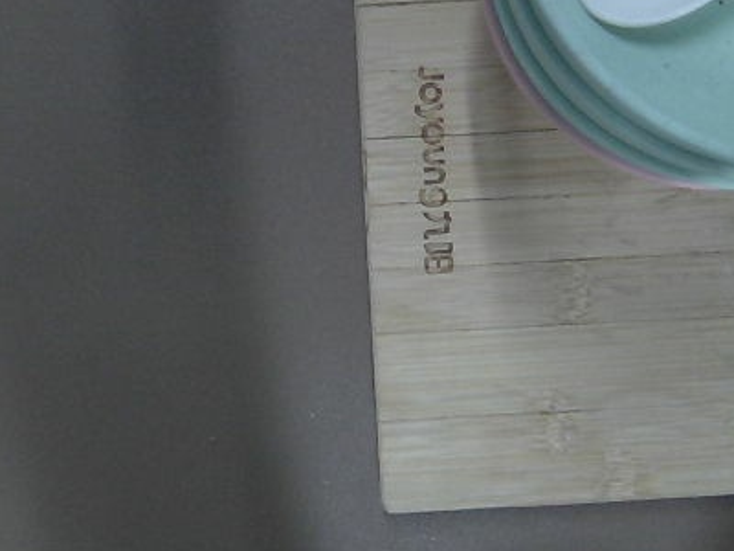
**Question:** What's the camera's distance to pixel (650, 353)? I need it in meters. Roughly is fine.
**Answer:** Approximately 0.29 meters.

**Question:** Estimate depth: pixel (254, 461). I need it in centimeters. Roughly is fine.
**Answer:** About 31 centimeters from the camera.

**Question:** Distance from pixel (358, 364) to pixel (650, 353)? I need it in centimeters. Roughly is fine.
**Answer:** I'd say 10 centimeters.

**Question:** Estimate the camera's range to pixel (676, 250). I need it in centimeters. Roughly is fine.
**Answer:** About 29 centimeters from the camera.

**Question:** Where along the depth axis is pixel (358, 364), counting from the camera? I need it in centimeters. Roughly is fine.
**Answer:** 30 centimeters.

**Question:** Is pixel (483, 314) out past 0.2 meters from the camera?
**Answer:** Yep

